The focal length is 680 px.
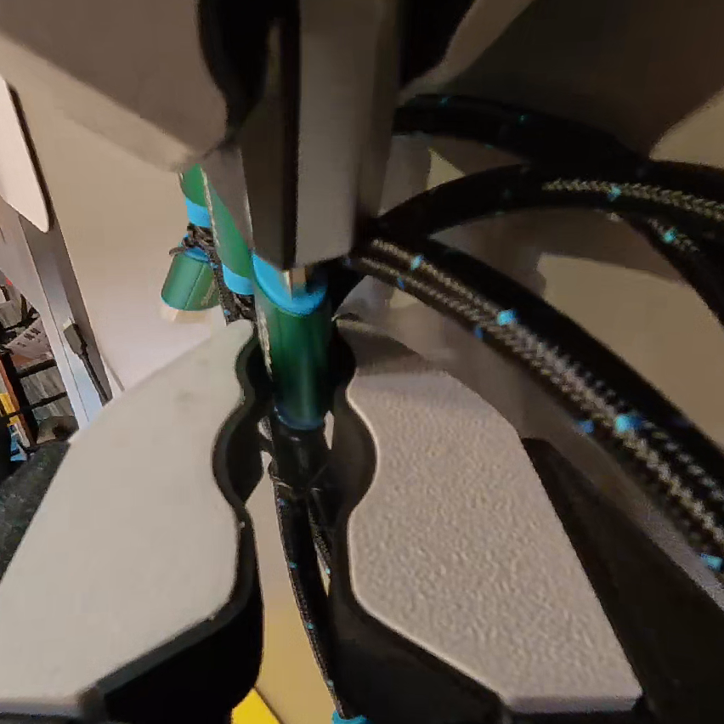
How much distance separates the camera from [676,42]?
9.1 cm

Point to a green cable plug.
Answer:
[299,358]

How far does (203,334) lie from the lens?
271 mm

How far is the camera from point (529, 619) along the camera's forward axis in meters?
0.07

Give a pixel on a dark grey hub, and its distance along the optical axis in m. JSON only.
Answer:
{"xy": [313, 110], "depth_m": 0.067}

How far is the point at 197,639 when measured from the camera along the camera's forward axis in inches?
2.61

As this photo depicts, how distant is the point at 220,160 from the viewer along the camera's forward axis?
8.1 cm

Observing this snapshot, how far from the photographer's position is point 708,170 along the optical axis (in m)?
0.09

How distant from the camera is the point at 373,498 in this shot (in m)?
0.09

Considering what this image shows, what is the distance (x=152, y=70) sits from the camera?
0.05 meters

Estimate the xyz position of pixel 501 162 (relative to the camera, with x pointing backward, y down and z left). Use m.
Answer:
(-0.117, -0.033, -0.022)
